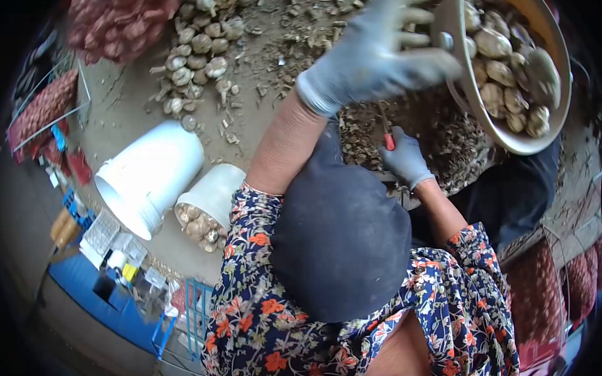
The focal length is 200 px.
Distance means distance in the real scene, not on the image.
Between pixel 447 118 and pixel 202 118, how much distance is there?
745 mm

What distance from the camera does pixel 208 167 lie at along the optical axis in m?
0.735

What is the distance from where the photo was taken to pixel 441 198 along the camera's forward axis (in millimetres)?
292

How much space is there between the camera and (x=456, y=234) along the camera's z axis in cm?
26.6

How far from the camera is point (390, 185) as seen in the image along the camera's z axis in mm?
604

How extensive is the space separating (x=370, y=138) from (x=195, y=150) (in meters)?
0.601

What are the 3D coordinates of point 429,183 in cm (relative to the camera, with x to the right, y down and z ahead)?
(22.0, -1.0, 30.0)

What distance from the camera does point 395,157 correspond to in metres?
0.337

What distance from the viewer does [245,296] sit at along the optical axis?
0.508 ft

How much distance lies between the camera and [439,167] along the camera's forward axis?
1.582 ft

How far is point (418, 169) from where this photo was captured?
0.310m

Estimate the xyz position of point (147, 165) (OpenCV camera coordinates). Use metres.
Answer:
(-0.465, -0.074, 0.489)

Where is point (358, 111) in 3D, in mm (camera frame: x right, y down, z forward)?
(147, -199, 489)

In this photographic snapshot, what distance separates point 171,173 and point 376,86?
63.1 centimetres

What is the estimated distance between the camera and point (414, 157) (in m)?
0.318

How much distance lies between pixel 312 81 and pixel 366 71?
0.165ft

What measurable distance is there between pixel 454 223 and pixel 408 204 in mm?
280
